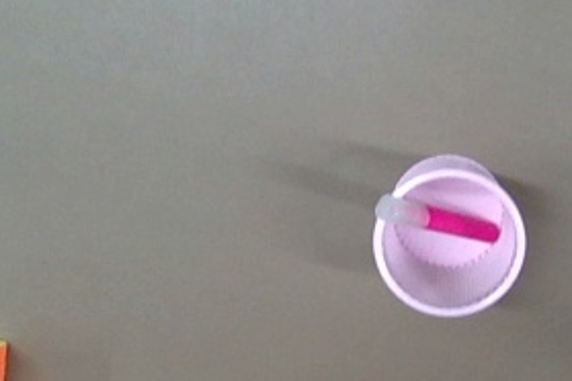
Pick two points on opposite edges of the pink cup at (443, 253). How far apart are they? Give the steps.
Physical span ≈ 9.4 cm
Endpoints: (414, 308), (489, 171)
Span in the image = √((489 − 414)² + (308 − 171)²) = 156 px
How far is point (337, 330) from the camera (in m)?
0.590
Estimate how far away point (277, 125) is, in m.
0.559
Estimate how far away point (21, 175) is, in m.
0.575
